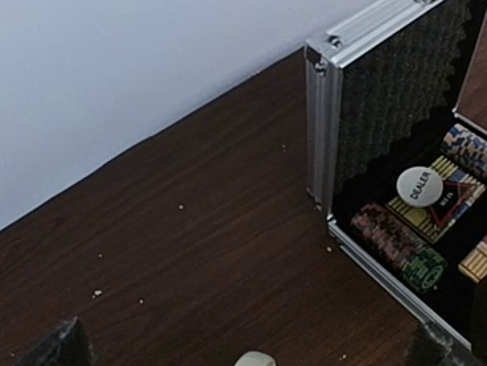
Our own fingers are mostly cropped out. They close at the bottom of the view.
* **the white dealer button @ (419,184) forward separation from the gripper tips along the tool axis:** 289 mm
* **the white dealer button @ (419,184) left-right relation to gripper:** right
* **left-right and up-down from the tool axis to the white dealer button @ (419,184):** right: 168 mm, then down: 139 mm
